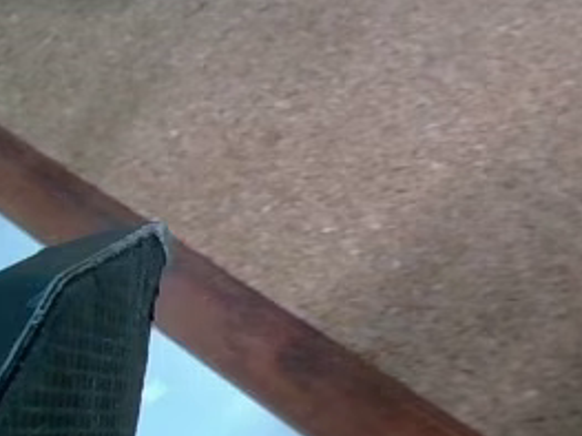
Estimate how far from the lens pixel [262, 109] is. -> around 232 millimeters
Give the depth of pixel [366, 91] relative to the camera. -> around 223 millimeters
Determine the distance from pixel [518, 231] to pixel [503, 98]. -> around 38 millimeters
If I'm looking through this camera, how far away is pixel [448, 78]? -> around 216 millimeters
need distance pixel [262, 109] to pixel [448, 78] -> around 49 millimeters
